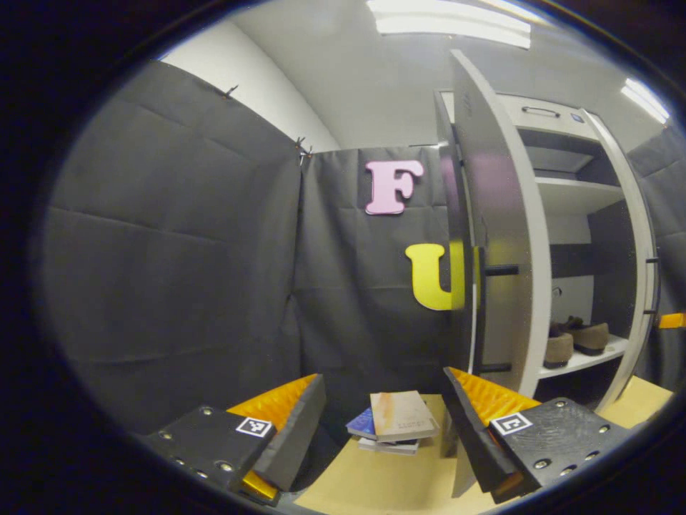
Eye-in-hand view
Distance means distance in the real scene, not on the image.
The straight-line distance between point x=322, y=131 and point x=191, y=237 is 232 cm.
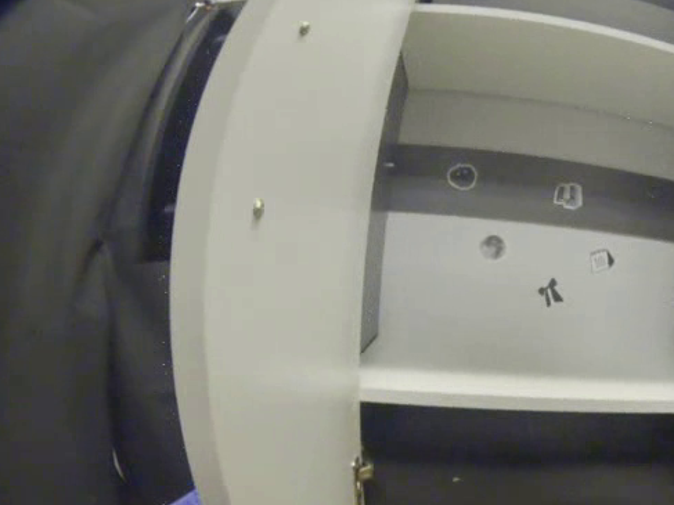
The straight-line distance between point x=327, y=206 and point x=237, y=67 is 13 cm.
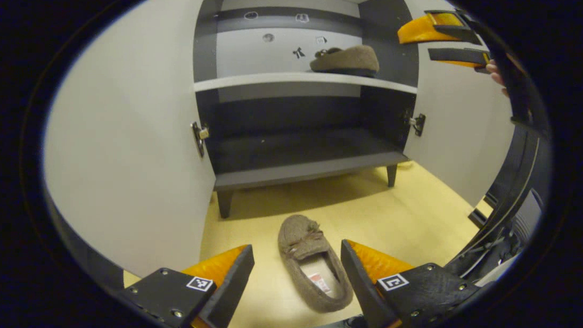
The straight-line distance between point x=353, y=65 and point x=186, y=198 is 35 cm.
